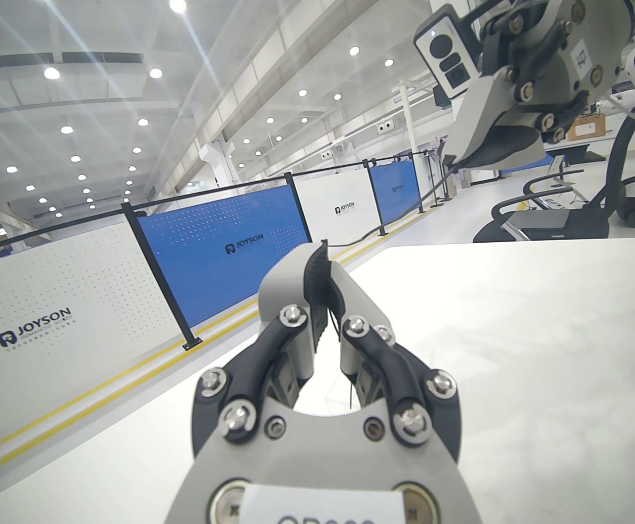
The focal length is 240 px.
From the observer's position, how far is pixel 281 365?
0.083 meters

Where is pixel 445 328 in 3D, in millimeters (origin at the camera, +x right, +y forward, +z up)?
(180, 342, -96)

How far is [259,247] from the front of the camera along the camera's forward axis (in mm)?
2422

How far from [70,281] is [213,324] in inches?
41.77

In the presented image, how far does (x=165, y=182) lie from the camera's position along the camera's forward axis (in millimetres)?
5999

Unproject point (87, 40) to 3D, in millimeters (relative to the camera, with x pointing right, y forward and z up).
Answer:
(-2892, 2527, 2733)

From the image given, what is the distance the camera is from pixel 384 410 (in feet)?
0.209

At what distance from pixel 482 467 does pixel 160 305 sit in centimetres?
219.4

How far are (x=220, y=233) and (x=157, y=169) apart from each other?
17.115 feet

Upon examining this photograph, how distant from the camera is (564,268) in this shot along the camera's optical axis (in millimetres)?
373

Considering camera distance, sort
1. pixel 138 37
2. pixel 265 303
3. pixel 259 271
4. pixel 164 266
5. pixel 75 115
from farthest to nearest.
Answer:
pixel 75 115 > pixel 138 37 > pixel 259 271 > pixel 164 266 > pixel 265 303

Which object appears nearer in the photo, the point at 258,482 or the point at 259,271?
the point at 258,482

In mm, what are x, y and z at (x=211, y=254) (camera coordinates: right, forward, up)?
(-985, 2109, 72)

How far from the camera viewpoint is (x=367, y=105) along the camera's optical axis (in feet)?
16.551

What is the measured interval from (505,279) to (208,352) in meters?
1.981

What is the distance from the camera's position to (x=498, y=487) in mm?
154

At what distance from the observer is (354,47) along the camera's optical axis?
4153mm

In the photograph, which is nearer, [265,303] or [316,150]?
[265,303]

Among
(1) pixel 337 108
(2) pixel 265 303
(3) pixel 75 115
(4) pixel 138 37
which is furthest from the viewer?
(1) pixel 337 108

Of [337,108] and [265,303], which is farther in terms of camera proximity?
[337,108]

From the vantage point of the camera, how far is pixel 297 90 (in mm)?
4778

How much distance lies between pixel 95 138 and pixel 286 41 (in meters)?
3.805

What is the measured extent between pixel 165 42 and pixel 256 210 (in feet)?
10.064
